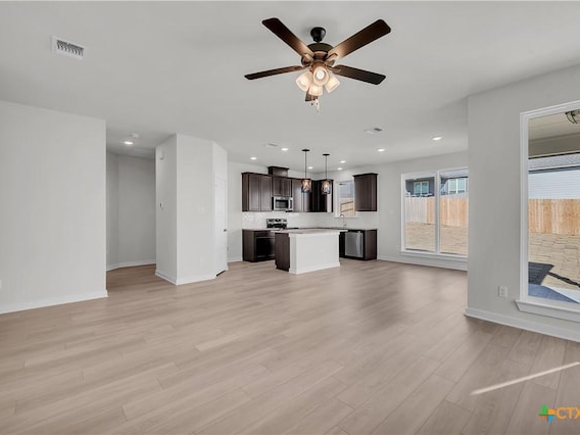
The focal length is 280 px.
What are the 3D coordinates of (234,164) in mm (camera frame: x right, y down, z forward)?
(-1534, -1458, 7845)

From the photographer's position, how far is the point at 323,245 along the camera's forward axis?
6.68 metres

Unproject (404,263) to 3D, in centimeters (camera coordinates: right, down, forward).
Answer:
(302, 122, 726)

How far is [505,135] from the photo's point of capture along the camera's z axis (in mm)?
3129

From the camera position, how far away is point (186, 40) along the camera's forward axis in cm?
237

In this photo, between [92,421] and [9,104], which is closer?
[92,421]

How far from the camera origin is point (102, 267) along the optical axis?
14.5 feet

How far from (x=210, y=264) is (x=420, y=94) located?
15.0 ft

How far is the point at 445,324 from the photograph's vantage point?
10.3 ft

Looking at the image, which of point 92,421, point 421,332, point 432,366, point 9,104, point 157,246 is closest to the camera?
point 92,421

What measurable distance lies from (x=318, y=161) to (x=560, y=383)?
6.46m

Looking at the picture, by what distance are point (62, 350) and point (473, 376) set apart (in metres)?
3.58

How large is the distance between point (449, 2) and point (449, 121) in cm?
277

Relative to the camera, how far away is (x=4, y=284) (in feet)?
12.2

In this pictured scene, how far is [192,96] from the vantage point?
3.49 meters

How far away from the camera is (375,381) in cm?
208

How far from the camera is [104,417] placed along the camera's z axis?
177 cm

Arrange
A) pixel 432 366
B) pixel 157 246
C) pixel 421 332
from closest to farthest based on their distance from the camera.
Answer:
pixel 432 366, pixel 421 332, pixel 157 246

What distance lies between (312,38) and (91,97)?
2.94 metres

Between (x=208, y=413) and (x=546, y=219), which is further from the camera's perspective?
(x=546, y=219)

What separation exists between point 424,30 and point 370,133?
2848 millimetres

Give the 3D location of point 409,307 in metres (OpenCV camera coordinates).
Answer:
(1.63, 1.22, 3.74)

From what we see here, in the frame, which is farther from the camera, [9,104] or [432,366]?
[9,104]
